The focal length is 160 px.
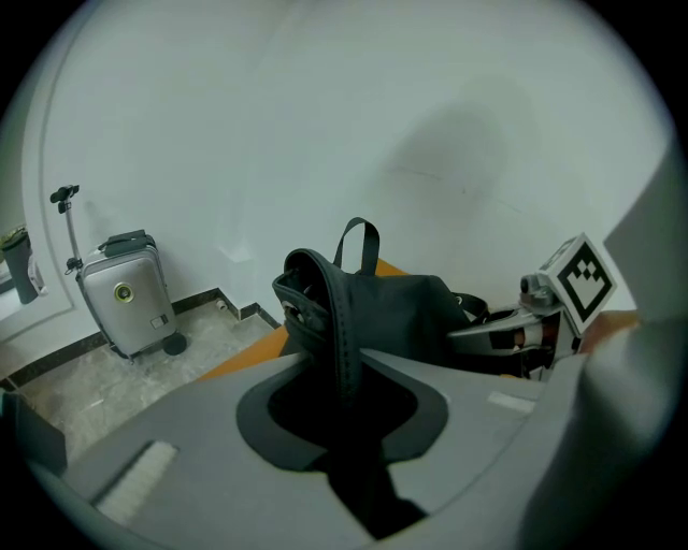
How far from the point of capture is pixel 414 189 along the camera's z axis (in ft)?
1.314

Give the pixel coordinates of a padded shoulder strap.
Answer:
(341, 343)

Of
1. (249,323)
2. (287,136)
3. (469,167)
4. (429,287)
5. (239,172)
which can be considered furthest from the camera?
(249,323)

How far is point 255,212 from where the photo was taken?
73.0cm

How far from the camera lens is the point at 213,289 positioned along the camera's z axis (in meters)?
0.956

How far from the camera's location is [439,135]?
32.2 centimetres

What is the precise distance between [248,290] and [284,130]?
35.37 inches

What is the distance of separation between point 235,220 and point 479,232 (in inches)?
42.78

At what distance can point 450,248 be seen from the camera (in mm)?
397

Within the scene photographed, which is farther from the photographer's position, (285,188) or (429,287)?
(285,188)

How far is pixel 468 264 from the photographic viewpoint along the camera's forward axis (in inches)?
15.12

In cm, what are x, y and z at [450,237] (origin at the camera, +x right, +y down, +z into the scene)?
(29.5, -9.6, 39.0)

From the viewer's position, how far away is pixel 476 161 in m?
0.301

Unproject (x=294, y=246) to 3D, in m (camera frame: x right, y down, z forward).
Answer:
(-0.208, -0.113, 0.670)

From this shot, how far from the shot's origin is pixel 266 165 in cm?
61.7

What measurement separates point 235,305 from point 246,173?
0.798 metres

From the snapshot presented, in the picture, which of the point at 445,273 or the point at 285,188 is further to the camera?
the point at 285,188

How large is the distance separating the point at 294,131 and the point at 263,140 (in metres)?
0.195
